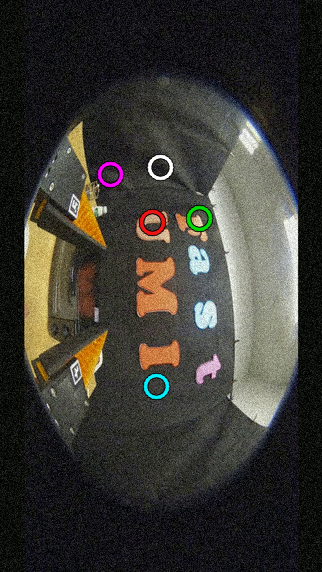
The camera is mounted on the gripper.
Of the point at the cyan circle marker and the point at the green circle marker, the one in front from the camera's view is the point at the cyan circle marker.
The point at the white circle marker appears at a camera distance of 100.0 centimetres.
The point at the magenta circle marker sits 99.3 centimetres from the camera.
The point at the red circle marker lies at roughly 119.0 centimetres from the camera.
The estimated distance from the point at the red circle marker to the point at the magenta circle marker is 69.6 centimetres.
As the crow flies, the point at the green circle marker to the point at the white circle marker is 67.9 centimetres.
